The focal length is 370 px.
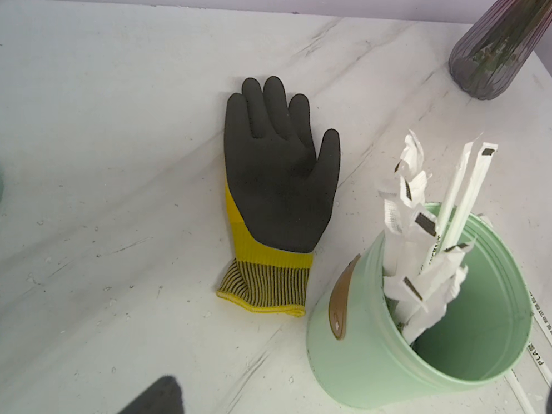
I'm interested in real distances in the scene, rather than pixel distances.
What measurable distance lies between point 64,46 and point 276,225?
26.7 cm

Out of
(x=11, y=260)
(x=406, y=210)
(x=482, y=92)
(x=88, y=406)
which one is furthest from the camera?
(x=482, y=92)

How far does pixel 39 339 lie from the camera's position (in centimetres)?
31.0

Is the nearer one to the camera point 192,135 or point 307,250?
point 307,250

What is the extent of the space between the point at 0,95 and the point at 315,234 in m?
0.290

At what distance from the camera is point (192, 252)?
13.86 inches

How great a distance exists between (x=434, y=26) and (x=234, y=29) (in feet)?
1.130

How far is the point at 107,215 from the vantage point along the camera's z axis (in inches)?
13.94

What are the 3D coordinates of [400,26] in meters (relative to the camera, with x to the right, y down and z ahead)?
(0.199, -0.274, 0.562)

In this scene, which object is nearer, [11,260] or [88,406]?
[88,406]

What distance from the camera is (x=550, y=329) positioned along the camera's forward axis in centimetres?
37.4

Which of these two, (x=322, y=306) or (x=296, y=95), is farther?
(x=296, y=95)

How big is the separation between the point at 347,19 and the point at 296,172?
287 mm

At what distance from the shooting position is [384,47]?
531mm

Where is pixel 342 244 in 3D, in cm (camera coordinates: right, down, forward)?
(6.9, 3.5, 37.9)

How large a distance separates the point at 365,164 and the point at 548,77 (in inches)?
19.00

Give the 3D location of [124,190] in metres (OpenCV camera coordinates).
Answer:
(-0.124, -0.015, 0.366)

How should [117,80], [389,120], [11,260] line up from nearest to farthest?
[11,260], [117,80], [389,120]

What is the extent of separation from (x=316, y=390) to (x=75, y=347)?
176mm

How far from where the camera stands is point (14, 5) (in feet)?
1.402

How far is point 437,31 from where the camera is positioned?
1.907 feet

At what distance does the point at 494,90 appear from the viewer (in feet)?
1.669

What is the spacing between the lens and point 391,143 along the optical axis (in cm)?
45.1
